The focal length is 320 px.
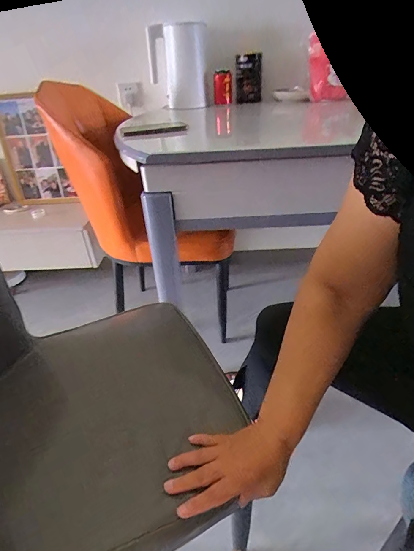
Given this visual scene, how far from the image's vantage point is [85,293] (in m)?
1.599

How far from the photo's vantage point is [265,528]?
2.551ft

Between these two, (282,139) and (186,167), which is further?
(282,139)

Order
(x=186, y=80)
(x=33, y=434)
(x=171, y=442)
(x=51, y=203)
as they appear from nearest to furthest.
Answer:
(x=33, y=434)
(x=171, y=442)
(x=186, y=80)
(x=51, y=203)

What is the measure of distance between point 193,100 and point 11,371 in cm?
108.7

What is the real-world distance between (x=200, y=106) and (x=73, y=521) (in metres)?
1.297

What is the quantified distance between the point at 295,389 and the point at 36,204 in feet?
5.035

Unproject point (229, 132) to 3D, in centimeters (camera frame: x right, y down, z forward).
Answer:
(8.7, -56.5, 126.7)

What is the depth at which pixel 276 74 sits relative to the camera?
126.4 cm

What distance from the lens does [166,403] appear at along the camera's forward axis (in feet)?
2.482

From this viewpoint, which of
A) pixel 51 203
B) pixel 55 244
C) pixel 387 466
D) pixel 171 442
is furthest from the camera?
pixel 51 203

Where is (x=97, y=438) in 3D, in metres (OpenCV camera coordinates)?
(-0.234, 0.348, 0.686)

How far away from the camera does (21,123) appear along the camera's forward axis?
1.405 metres

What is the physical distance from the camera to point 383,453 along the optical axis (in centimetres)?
86.8

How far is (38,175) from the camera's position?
156.2cm

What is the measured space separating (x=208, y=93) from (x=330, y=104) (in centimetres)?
44.9

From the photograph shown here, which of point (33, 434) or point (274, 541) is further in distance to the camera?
point (274, 541)

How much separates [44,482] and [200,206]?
63.7 cm

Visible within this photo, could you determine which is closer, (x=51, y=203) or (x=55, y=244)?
(x=55, y=244)

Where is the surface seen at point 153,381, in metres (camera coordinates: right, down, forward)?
(-0.126, 0.250, 0.756)

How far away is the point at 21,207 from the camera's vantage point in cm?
152.1

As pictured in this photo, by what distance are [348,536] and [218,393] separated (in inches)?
17.70

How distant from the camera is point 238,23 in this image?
3.851 feet
